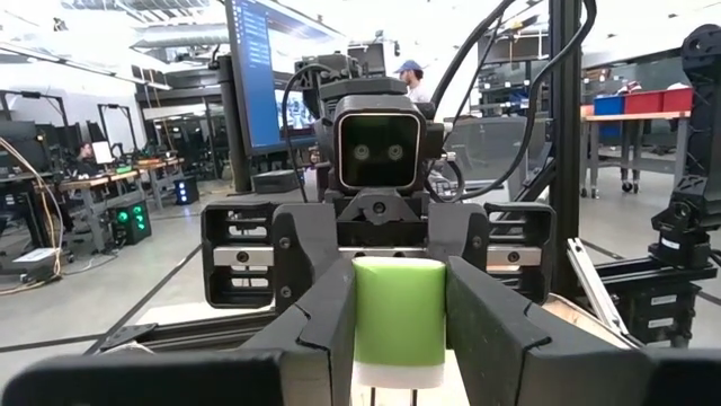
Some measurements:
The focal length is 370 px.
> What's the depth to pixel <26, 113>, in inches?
Approximately 168.7 inches
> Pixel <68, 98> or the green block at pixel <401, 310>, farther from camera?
Pixel <68, 98>
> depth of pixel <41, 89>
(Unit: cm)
Approximately 463.2 centimetres
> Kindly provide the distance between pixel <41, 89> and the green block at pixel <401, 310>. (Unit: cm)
Approximately 633.2 centimetres
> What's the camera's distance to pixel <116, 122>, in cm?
Approximately 527.3 centimetres
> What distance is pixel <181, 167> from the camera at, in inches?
Approximately 223.8 inches
